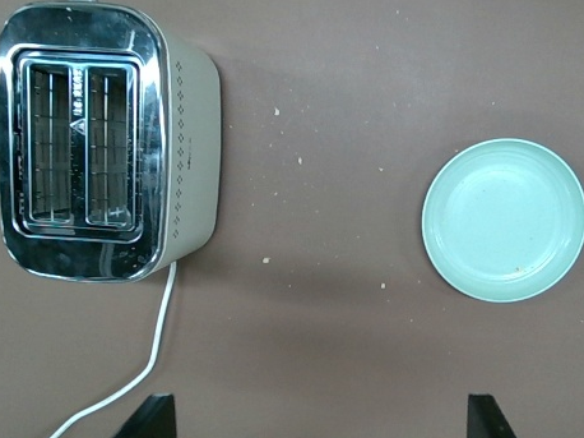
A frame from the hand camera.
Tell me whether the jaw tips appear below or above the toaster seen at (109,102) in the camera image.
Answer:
below
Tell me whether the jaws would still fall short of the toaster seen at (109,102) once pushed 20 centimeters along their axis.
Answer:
yep
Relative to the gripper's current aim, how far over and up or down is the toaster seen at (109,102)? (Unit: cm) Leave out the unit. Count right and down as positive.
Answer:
-22.0, -14.3
